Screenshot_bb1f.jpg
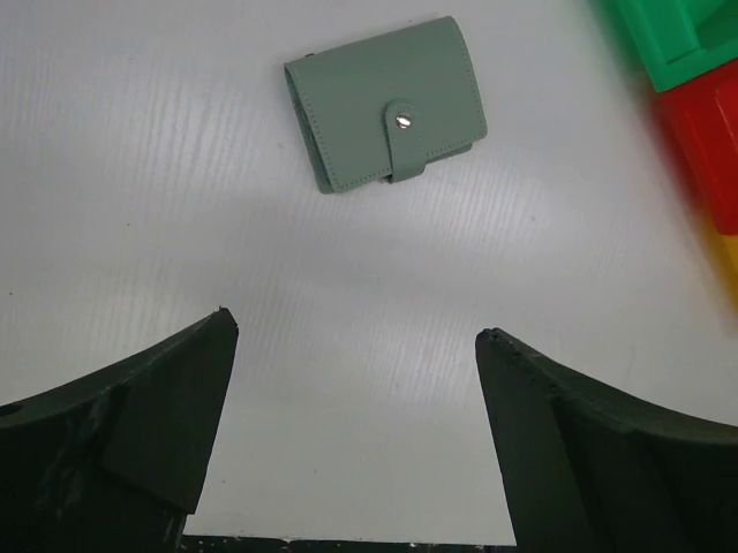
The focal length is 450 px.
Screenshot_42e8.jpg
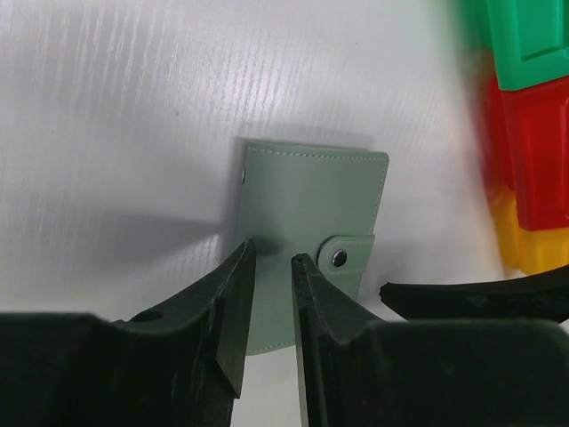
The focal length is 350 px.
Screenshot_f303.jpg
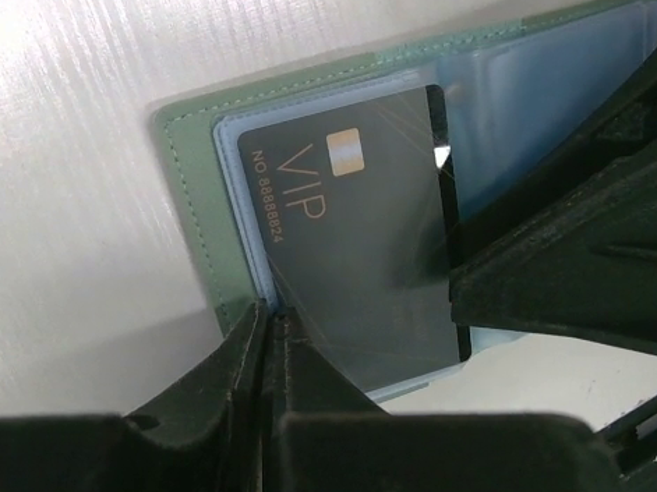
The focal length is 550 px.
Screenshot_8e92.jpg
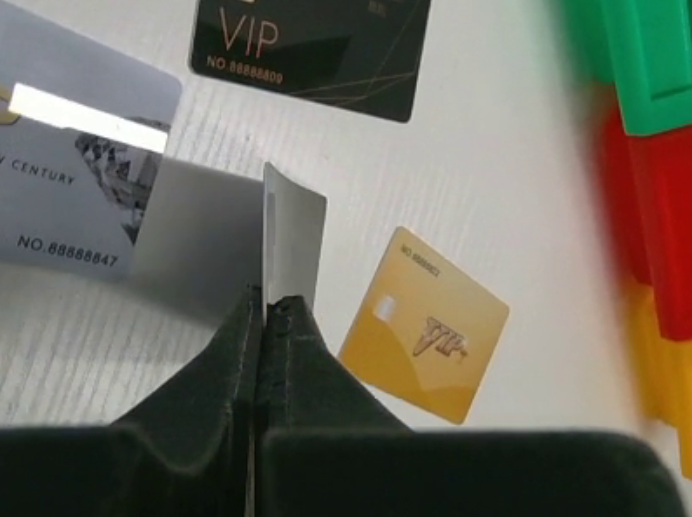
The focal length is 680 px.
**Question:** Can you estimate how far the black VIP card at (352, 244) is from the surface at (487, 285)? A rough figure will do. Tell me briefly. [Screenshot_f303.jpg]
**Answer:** Roughly 0.04 m in a straight line.

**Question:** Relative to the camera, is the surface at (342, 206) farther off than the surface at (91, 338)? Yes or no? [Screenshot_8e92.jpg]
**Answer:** Yes.

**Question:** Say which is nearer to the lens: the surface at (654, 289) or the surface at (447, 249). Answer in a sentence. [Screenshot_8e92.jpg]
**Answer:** The closer one is the surface at (447, 249).

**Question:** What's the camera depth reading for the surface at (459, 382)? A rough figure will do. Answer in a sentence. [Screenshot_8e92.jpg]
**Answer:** The camera is 0.28 m from the surface at (459, 382).

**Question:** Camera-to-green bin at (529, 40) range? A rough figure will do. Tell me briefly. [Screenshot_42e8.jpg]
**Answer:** About 0.17 m.

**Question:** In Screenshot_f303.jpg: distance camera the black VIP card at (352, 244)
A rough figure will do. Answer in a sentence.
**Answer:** That's 0.15 m.

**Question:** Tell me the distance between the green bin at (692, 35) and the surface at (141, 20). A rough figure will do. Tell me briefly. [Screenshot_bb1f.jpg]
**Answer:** Somewhere around 0.32 m.

